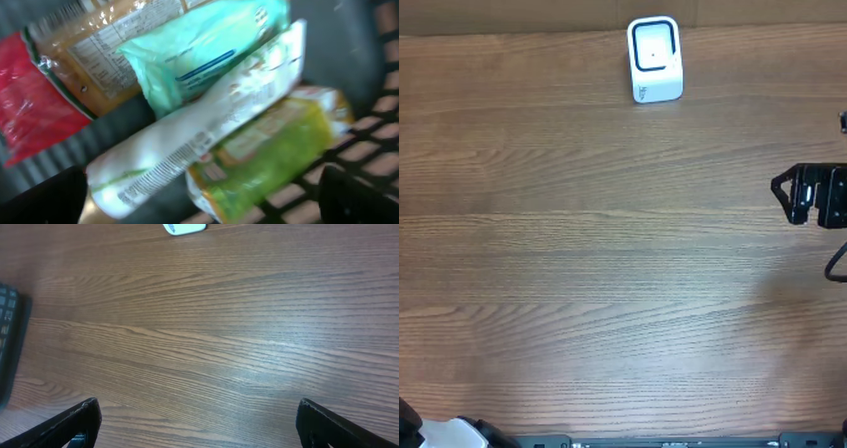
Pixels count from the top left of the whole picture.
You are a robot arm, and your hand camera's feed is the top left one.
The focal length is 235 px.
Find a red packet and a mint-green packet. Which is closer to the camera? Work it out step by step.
Red packet: pixel (18, 103), depth ≈ 14.3 cm
Mint-green packet: pixel (198, 46), depth ≈ 16.9 cm
Compare the depths: 14.3 < 16.9
Closer: red packet
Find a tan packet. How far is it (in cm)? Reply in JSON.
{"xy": [112, 32], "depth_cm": 15.8}
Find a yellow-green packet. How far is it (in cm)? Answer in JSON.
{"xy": [277, 147], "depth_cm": 17.5}
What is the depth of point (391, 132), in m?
0.19
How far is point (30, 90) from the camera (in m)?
0.14
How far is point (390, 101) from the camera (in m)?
0.22
